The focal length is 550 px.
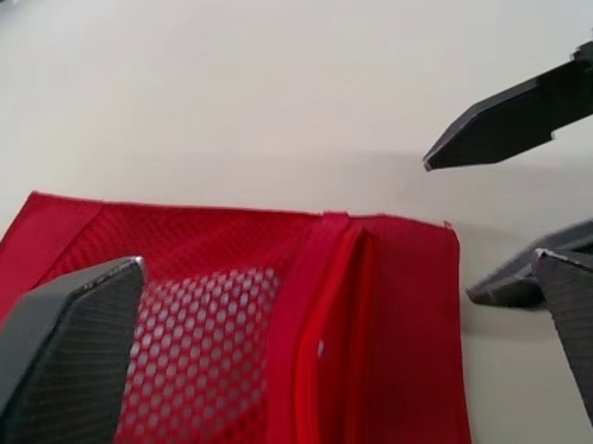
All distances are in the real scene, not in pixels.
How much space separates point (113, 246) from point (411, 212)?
130 millimetres

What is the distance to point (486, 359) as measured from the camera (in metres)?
0.189

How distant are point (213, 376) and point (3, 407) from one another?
0.332 feet

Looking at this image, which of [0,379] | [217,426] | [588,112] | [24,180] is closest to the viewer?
[0,379]

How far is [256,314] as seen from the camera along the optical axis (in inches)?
6.44

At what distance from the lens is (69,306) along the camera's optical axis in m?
0.074

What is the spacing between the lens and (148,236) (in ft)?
0.761

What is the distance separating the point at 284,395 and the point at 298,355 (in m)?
0.011

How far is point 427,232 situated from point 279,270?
0.206 ft

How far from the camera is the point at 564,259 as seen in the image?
9.5 cm

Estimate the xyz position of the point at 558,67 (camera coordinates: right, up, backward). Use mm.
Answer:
(99, 58, -206)

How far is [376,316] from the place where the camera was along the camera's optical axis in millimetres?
189

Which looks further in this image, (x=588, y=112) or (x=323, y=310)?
(x=588, y=112)

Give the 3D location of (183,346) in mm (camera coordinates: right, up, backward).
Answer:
(-33, -37, -160)

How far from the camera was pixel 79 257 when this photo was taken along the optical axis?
219 mm

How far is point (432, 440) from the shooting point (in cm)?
16.0

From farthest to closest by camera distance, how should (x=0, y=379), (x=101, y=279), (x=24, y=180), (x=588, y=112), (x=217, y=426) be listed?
(x=24, y=180), (x=588, y=112), (x=217, y=426), (x=101, y=279), (x=0, y=379)

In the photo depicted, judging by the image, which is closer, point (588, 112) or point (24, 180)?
point (588, 112)

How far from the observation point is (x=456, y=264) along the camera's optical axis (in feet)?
0.683

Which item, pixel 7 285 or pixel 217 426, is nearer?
pixel 217 426

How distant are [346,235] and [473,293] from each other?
47 millimetres

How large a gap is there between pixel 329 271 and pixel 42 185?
0.589 ft

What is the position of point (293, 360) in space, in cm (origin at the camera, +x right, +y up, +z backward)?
(-0.1, -3.6, -14.1)
